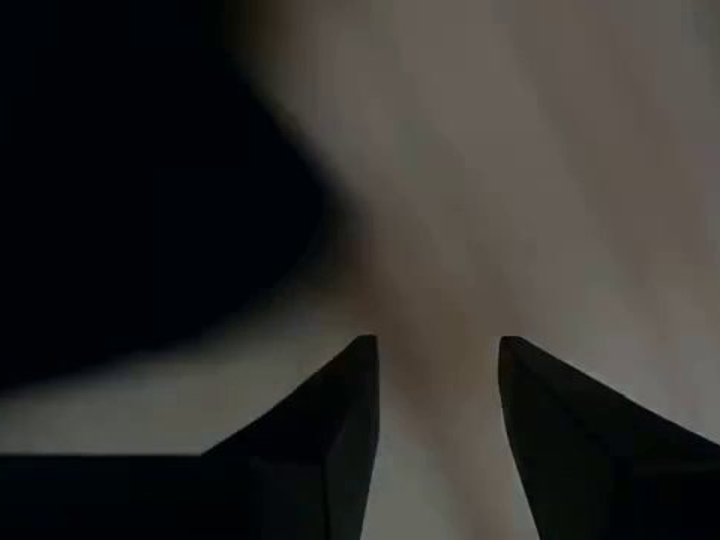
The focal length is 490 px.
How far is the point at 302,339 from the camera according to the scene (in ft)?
0.458

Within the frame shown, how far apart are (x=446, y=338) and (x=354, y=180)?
52mm

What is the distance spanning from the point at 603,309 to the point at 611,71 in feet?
0.229

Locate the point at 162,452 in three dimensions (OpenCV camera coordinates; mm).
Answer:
(-55, 51, 140)

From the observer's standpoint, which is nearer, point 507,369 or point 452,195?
point 507,369

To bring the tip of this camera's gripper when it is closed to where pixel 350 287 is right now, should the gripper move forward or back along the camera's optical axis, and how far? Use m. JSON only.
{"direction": "forward", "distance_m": 0.031}

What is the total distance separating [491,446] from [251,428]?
0.097 meters

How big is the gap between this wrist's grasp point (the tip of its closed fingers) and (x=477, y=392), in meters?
0.040

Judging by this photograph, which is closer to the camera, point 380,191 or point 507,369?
point 507,369

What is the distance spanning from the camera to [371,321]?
0.140 meters

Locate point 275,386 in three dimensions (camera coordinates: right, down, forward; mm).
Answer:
(-24, 33, 140)

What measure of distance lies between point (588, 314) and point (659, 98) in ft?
0.220

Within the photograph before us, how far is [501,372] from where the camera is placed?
10.3 centimetres

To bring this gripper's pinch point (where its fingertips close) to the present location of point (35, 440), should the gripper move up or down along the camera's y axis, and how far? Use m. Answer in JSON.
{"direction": "down", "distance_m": 0.028}

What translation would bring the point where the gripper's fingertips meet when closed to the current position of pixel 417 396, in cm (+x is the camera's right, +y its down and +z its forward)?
(-0.2, 1.8, 3.2)

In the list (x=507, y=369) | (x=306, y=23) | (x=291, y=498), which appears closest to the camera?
(x=291, y=498)

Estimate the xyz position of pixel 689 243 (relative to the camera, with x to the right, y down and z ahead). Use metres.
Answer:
(0.099, -0.008, 0.139)

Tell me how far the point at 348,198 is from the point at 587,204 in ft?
0.229

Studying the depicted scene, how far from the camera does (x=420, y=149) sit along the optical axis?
0.137 meters

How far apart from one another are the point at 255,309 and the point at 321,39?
77 mm

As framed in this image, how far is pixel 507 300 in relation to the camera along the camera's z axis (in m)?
0.139

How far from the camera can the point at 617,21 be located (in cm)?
13.5

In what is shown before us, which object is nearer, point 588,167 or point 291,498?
point 291,498

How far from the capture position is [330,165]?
0.137 metres

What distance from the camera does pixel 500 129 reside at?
13.7 centimetres

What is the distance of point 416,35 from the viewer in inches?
5.33

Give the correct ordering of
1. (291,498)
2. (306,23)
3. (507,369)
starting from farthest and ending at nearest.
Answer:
(306,23) > (507,369) > (291,498)
